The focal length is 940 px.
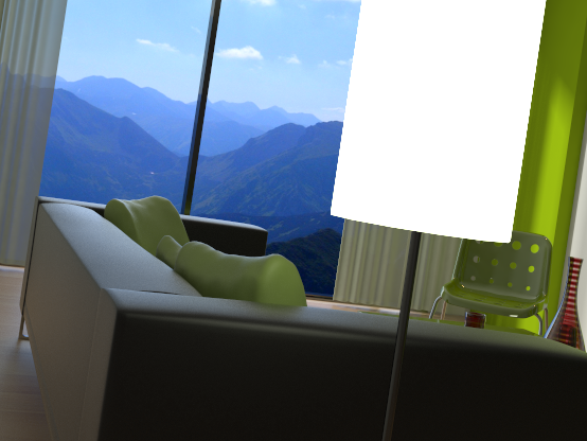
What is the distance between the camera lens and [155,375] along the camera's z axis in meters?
1.65

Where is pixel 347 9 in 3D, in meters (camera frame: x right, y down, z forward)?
(0.72, -2.85, 12.58)

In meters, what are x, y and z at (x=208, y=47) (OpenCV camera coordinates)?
(-0.58, -1.19, 6.36)

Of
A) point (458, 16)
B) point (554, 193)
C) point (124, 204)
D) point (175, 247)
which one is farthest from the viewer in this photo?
point (554, 193)

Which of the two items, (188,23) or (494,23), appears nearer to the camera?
(494,23)

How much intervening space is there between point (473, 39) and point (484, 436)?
85cm

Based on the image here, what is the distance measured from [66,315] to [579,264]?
5.98ft

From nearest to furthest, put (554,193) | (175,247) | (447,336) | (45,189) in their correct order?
1. (447,336)
2. (175,247)
3. (554,193)
4. (45,189)

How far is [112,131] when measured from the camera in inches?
484

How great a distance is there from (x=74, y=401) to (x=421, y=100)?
109 centimetres

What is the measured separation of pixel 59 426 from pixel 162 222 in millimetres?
1682

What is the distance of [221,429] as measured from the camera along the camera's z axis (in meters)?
1.69

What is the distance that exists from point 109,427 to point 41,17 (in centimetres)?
466

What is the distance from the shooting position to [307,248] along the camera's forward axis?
12766mm

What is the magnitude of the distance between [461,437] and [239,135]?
10989 mm

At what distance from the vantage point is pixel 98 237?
2.69m

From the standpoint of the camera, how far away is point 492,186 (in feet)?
4.55

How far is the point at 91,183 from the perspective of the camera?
12266mm

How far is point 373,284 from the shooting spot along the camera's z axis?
22.2 ft

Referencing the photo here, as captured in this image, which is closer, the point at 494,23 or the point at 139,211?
the point at 494,23

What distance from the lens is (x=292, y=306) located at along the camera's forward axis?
1.93 metres

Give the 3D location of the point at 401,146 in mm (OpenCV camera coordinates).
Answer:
(155, -107, 1373)

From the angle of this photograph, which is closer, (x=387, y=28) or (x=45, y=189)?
(x=387, y=28)
